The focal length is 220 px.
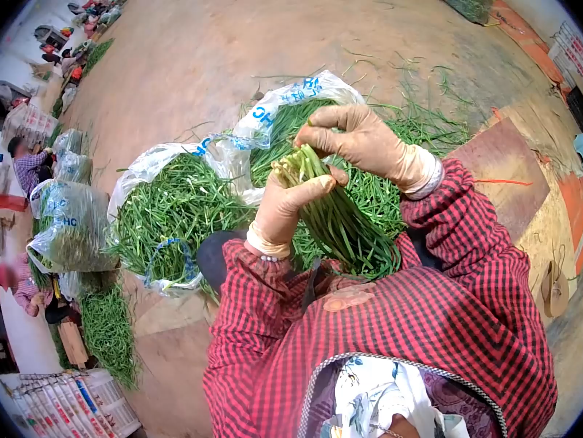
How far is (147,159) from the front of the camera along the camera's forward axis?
57.5 centimetres

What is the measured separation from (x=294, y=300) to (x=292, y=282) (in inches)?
1.65

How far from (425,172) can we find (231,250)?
0.25m

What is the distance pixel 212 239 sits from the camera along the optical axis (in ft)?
1.57

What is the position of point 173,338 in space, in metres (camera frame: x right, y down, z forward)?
(-0.633, 0.631, 0.944)

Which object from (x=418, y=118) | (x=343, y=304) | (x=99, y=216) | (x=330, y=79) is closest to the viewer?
(x=343, y=304)

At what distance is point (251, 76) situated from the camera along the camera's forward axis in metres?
1.03

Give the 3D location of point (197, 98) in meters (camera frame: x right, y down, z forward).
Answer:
(-0.568, -0.727, 1.117)

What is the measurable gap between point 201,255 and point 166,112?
48.07 inches

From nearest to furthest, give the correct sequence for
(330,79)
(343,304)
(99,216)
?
(343,304), (330,79), (99,216)

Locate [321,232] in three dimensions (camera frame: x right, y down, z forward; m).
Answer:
(0.043, 0.019, 0.315)

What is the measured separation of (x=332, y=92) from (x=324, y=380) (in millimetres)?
838

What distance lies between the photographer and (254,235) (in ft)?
0.92

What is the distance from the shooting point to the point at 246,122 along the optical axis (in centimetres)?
71.4

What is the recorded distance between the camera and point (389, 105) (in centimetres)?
82.2

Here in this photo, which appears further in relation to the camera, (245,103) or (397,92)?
(245,103)

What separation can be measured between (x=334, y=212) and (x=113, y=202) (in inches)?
29.53

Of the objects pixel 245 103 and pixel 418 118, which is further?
pixel 245 103

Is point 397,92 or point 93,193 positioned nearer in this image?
point 397,92

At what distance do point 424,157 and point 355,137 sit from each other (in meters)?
0.08

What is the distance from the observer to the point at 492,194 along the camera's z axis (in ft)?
1.43

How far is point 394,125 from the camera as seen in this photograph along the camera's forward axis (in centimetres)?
79.2

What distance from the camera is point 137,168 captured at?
537 millimetres
